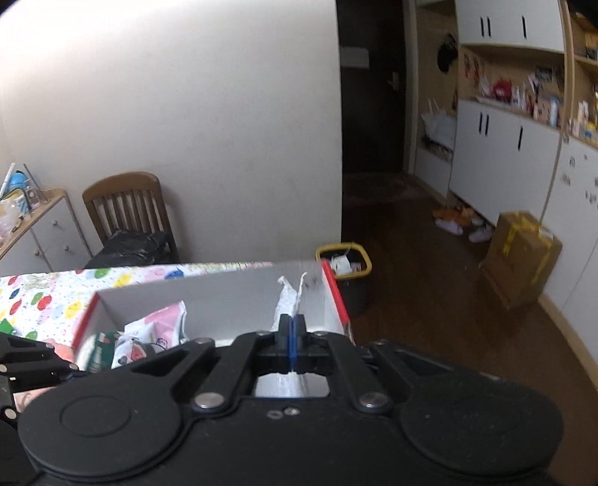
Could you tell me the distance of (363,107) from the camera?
2.387 m

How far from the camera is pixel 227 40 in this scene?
772 mm

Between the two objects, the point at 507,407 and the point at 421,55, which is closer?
the point at 507,407

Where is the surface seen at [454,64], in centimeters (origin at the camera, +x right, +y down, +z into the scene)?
(154.5, -181.6, 185.1)

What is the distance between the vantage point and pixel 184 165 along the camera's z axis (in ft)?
3.400

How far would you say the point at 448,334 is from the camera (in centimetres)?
116.0

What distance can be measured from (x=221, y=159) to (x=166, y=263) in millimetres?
479

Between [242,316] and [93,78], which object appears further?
[93,78]

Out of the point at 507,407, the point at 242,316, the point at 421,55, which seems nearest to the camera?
the point at 507,407

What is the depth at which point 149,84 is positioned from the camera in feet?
2.685

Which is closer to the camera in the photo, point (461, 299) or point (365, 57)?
point (461, 299)

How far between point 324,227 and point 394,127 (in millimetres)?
1938

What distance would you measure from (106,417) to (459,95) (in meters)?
2.428

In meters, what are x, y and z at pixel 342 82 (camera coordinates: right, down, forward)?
(0.471, -1.622, 2.226)

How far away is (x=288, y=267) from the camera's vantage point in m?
0.294

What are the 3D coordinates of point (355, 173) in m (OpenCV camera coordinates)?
(0.655, -0.848, 2.755)

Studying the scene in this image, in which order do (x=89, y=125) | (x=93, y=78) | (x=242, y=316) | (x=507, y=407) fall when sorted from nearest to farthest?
(x=507, y=407) < (x=242, y=316) < (x=93, y=78) < (x=89, y=125)

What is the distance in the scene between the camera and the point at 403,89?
7.497ft

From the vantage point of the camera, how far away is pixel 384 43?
2011 mm

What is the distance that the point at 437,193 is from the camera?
7.552ft

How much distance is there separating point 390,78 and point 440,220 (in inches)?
59.14

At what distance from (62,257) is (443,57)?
328.6 cm

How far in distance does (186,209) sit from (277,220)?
41.1 centimetres
